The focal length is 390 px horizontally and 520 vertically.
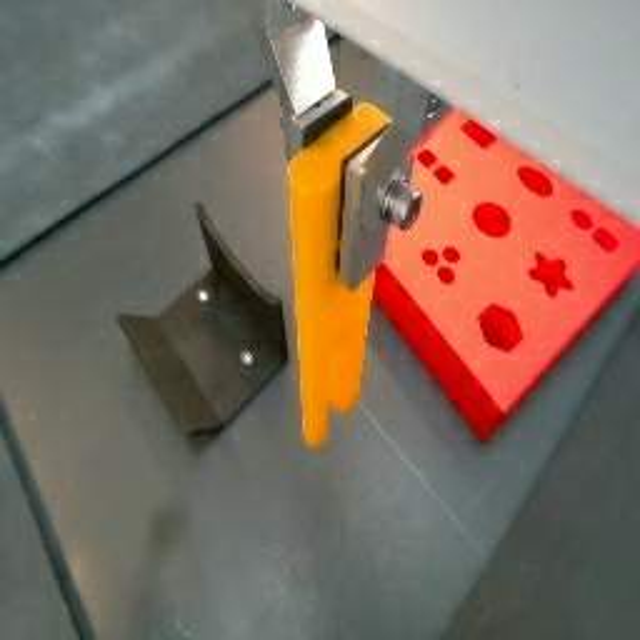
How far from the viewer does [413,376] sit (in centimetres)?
36.7

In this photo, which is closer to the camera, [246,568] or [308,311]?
[308,311]

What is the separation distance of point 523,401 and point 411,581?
0.528 feet

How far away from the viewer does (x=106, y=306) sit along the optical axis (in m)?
0.410

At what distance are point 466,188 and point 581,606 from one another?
0.930 ft

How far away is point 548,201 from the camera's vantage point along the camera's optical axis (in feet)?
1.277

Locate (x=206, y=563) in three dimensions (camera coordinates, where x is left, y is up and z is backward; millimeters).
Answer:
(83, -141, -304)

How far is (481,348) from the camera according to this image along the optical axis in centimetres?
32.0

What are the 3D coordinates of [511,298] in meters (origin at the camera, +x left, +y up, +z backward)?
(-0.174, 0.016, -0.340)

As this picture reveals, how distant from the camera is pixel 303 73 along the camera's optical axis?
4.67 inches

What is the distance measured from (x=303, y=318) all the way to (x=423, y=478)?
0.713ft

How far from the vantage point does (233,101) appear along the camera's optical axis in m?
0.544

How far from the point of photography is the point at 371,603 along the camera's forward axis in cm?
28.9

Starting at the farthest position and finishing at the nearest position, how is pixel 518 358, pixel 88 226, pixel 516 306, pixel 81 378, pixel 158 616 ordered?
pixel 88 226 → pixel 81 378 → pixel 516 306 → pixel 518 358 → pixel 158 616

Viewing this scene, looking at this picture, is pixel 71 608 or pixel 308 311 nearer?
pixel 308 311

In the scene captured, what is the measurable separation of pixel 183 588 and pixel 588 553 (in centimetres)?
28.5

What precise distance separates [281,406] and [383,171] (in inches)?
10.64

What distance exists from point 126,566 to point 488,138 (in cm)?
47.1

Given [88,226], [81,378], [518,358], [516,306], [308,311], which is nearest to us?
[308,311]

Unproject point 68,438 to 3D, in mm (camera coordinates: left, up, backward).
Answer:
(220, -79, -349)

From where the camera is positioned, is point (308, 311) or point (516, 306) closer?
point (308, 311)

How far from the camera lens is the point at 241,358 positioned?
14.63 inches

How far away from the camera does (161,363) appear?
0.347 meters
